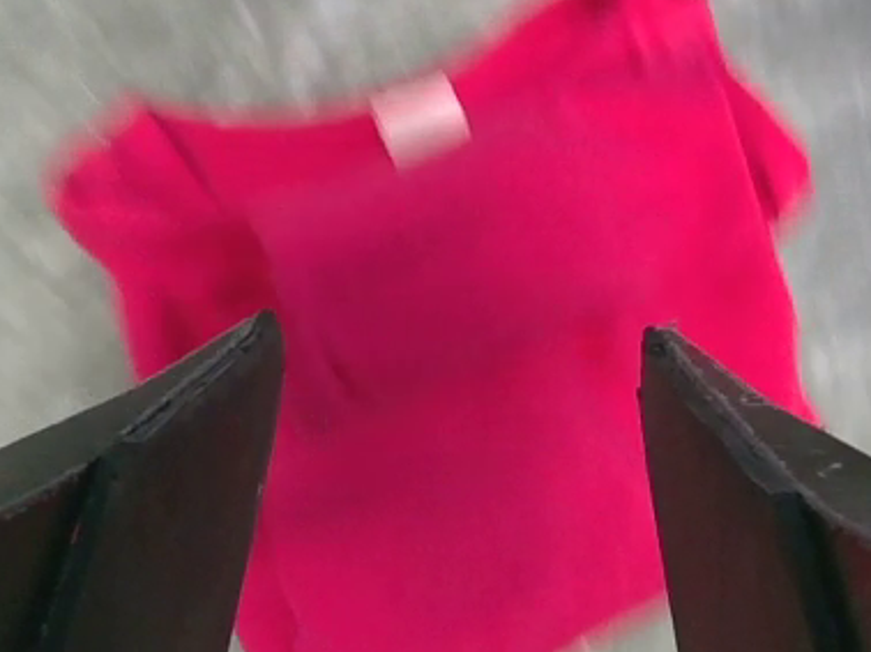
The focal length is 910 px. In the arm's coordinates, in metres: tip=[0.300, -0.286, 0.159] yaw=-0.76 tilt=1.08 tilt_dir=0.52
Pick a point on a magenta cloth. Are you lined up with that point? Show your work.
Magenta cloth: pixel (455, 528)
Where the gripper would land if it went straight down: (251, 345)
Gap right in the picture ≈ 0.059 m
Gap up in the picture ≈ -0.055 m
Picture right, in the arm's axes = (cos(yaw), sin(yaw)) = (cos(-0.76), sin(-0.76)) = (0.725, -0.689)
Picture up, in the arm's axes = (-sin(yaw), cos(yaw)) = (0.689, 0.725)
Move = gap right × picture right + gap up × picture up = 0.059 × (0.725, -0.689) + (-0.055) × (0.689, 0.725) = (0.005, -0.081) m
Target = tip + move = (0.300, -0.286) + (0.005, -0.081) = (0.305, -0.367) m
Length of the move = √(0.005² + (-0.081)²) = 0.081 m
Lined up (within 0.02 m)? 0.081 ≥ 0.02, so no
